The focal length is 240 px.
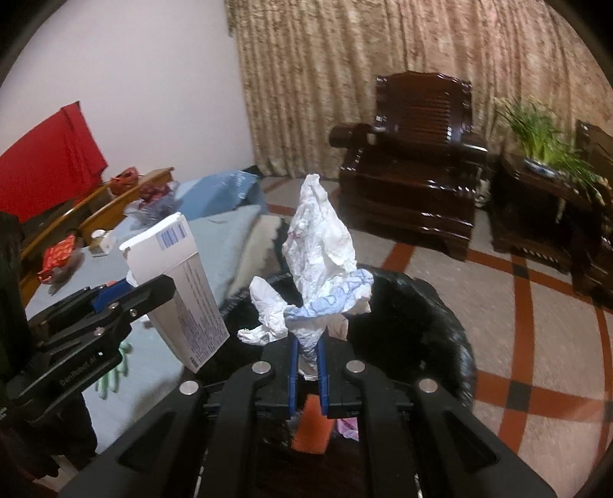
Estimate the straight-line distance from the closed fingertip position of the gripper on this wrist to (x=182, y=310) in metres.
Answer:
0.101

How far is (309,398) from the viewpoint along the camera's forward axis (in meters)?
0.410

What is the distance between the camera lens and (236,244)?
461 mm

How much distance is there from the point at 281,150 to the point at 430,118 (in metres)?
1.592

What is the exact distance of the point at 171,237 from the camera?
0.140 meters

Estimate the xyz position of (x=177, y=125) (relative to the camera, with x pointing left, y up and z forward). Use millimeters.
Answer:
(1189, 1247, 1651)

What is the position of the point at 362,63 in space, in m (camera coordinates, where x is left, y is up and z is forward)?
(-0.445, 1.593, 1.352)

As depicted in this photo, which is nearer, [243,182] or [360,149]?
[243,182]

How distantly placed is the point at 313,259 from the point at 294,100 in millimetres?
2374

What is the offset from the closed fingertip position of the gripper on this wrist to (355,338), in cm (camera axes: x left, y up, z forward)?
(-8.0, -9.4, 24.5)

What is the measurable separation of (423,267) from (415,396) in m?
1.133

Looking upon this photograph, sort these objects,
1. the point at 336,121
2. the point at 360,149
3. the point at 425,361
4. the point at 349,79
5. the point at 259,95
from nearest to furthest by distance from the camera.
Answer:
the point at 425,361 < the point at 360,149 < the point at 349,79 < the point at 336,121 < the point at 259,95

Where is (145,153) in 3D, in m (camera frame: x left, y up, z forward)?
(1.368, 0.914, 1.498)

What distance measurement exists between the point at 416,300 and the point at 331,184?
201.5 cm

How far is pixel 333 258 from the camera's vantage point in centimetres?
12.1

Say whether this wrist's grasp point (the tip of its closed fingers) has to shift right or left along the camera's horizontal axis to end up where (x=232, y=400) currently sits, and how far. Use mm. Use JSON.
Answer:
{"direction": "left", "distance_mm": 25}

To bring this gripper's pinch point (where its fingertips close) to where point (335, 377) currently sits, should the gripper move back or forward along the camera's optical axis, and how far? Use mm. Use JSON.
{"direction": "back", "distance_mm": 51}

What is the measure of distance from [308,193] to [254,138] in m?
2.764

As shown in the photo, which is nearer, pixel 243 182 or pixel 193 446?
pixel 193 446

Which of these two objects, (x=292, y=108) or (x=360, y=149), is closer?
(x=360, y=149)

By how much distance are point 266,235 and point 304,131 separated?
1928 mm

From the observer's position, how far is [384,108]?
1.360 meters

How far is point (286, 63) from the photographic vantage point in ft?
5.476

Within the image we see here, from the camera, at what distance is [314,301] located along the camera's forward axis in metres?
0.114

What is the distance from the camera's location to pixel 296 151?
2.260 metres

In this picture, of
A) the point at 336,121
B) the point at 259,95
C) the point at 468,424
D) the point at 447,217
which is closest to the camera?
the point at 468,424

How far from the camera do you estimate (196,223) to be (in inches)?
23.31
